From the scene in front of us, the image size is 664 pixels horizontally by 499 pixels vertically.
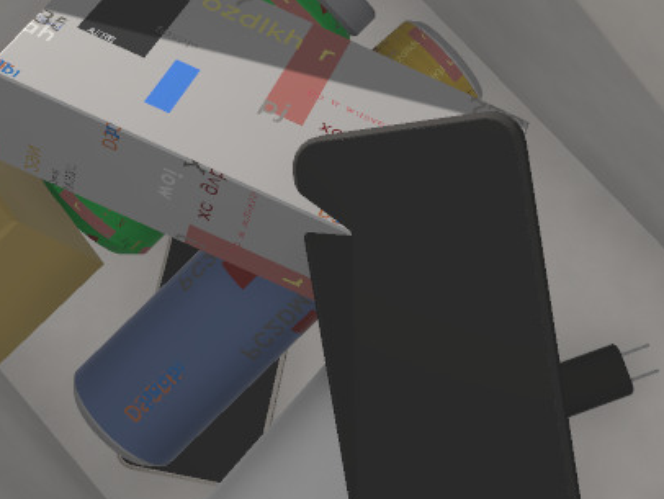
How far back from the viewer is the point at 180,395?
0.439 meters

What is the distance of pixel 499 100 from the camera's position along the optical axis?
0.567 m

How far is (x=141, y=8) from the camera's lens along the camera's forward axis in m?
0.398

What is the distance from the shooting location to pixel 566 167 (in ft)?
1.835

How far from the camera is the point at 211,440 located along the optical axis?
54.2 cm

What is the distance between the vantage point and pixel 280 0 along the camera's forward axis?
0.458 metres

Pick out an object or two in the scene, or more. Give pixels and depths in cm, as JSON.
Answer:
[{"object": "box", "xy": [192, 105], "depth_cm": 37.6}, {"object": "phone", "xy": [445, 365], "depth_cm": 35.7}, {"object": "plug", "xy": [597, 378], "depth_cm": 51.9}]

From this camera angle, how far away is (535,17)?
18.16 inches

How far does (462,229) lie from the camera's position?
34.5cm
